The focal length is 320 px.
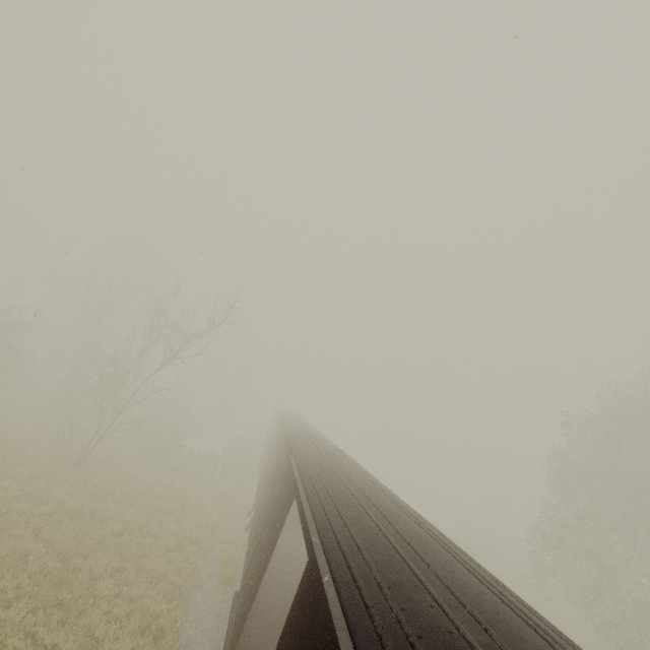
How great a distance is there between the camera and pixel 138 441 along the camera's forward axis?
20.5m

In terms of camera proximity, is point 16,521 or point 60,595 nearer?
point 60,595

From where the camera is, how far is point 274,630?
7.58 meters

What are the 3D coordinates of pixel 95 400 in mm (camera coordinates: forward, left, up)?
(15766, 11110, -3670)

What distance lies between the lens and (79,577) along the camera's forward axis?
9023 mm

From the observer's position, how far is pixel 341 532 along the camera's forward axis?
4359 mm

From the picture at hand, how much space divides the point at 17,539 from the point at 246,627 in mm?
7582

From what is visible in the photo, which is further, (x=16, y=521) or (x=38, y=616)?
(x=16, y=521)

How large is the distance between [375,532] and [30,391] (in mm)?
28546

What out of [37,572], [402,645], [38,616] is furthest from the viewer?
[37,572]

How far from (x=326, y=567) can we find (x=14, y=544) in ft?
36.2

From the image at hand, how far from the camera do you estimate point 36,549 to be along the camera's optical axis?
31.6 ft

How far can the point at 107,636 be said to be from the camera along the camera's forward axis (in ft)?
24.5

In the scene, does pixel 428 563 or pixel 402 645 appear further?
pixel 428 563

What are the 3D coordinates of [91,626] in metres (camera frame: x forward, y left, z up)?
(7.71, 5.53, -7.14)

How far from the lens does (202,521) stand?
47.4ft

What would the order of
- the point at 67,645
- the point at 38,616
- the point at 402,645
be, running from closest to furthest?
the point at 402,645, the point at 67,645, the point at 38,616

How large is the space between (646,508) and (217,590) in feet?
72.0

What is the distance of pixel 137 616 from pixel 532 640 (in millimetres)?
10019

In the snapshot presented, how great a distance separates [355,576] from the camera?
3.24 metres

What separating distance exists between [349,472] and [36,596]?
812cm

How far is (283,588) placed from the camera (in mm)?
9375
